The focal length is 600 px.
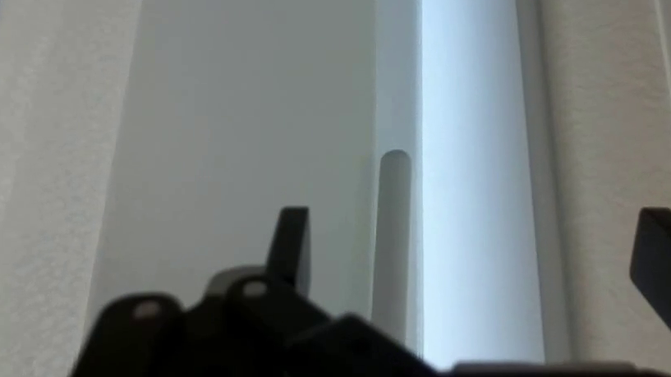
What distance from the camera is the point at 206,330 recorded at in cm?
11.3

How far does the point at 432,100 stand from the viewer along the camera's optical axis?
0.311m

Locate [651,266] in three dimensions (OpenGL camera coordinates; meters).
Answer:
(0.079, -0.019, -0.149)

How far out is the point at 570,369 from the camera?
97mm

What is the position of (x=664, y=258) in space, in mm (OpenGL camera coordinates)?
(79, -17, -142)

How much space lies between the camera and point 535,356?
0.264 meters

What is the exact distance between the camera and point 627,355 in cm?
24.8

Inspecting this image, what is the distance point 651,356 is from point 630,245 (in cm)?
4.6

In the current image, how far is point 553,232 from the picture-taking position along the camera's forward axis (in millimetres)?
284

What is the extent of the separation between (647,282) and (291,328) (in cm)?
9.9

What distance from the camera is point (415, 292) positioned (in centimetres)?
27.3

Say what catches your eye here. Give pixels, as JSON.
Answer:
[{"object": "bright upright strip", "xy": [476, 112]}, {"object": "pale panel", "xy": [254, 71]}]

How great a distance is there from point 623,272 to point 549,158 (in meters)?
0.068

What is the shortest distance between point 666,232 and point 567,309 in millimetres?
140

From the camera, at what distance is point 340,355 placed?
9.0 centimetres
